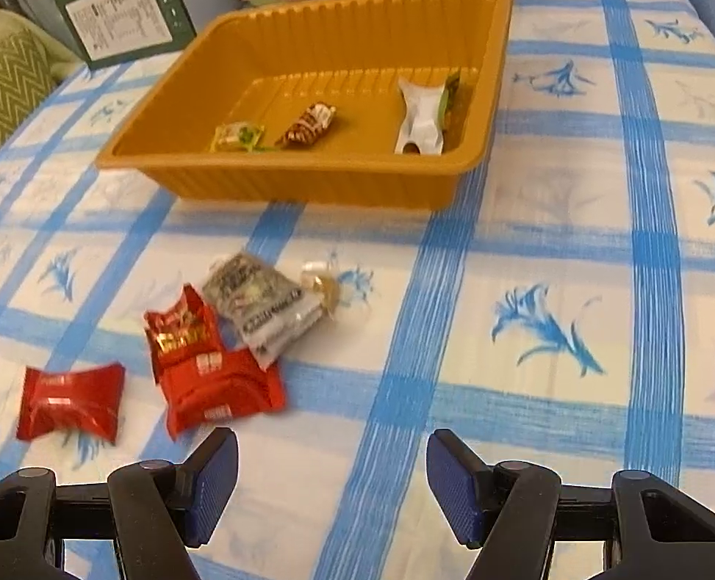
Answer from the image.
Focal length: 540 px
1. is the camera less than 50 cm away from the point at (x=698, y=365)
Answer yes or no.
Yes
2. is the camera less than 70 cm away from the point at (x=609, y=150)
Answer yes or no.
Yes
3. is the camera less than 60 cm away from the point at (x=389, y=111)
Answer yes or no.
Yes
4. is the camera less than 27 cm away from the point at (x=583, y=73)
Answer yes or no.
No
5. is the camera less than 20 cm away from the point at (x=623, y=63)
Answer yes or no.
No
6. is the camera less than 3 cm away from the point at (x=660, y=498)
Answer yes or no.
No
